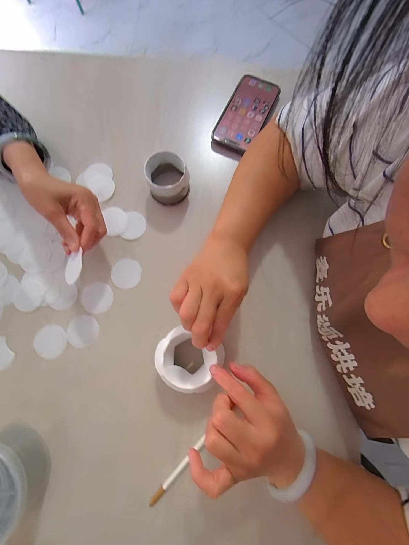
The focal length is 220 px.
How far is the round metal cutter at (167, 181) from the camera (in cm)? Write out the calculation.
Edges: (167, 151), (167, 205)
Actual span across the view ≈ 8.8 cm
Span in the image = 205 - 151 = 54 px
Depth = focal length × actual span / span in the image = 220 × 8.8 / 54 = 35.9 cm
